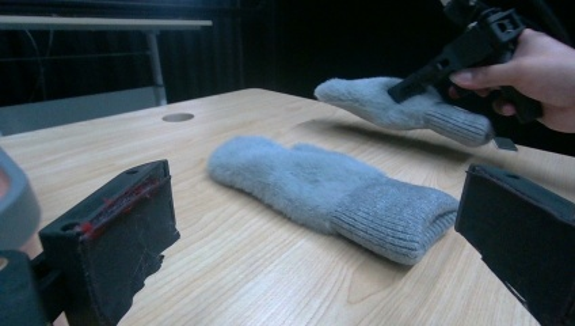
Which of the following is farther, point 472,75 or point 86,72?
point 86,72

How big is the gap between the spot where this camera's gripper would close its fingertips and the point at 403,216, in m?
0.099

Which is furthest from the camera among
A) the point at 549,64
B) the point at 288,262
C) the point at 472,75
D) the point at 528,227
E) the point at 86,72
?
the point at 86,72

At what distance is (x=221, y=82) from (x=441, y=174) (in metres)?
1.745

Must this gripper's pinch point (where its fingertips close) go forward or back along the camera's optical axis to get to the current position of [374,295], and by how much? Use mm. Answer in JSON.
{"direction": "forward", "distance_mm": 58}

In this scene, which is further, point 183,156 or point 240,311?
point 183,156

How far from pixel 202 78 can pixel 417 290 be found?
182.5 centimetres

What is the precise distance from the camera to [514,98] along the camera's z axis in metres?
0.292

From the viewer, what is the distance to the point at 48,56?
4.558 ft

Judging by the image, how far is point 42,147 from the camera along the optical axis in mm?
359

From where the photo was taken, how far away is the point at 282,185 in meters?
0.240

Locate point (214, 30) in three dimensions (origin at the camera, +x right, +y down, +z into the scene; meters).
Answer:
(-0.430, -0.784, 1.733)

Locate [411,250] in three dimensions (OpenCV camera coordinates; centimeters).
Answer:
(7.3, 5.2, 17.4)

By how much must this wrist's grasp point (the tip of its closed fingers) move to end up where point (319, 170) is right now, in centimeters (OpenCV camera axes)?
(1.7, -0.1, 13.8)

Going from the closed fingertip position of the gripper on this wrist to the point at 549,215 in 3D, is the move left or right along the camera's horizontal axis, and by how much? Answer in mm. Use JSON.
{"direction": "right", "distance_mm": 47}

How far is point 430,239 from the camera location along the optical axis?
19.3cm

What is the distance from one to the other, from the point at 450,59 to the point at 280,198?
22.7 centimetres

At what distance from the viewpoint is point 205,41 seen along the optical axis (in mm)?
1724

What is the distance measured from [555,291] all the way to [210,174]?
10.49 inches

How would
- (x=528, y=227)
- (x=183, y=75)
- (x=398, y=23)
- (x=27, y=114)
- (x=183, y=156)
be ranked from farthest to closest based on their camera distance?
(x=183, y=75) → (x=27, y=114) → (x=398, y=23) → (x=183, y=156) → (x=528, y=227)

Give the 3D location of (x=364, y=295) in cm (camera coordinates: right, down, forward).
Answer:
(4.5, 7.7, 17.2)

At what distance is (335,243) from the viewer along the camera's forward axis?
0.697 feet

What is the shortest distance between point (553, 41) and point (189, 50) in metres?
1.726

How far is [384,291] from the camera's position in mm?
174

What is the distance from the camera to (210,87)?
1.844 meters

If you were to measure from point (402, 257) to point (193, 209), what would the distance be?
0.164 meters

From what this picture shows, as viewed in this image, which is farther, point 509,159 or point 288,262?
point 509,159
